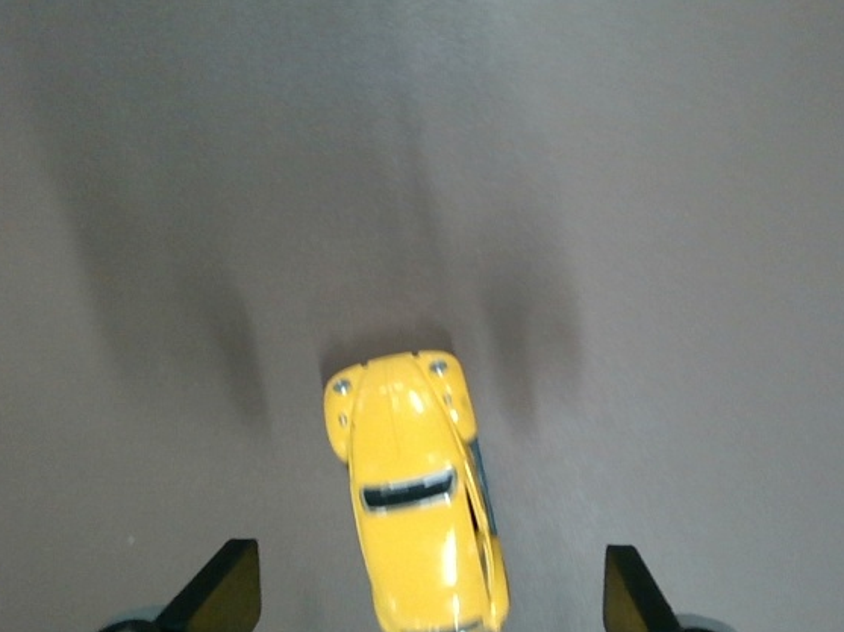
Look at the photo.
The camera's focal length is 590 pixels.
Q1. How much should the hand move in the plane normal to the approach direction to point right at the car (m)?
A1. 0.004m left, 0.022m up

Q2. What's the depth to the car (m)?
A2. 0.164m

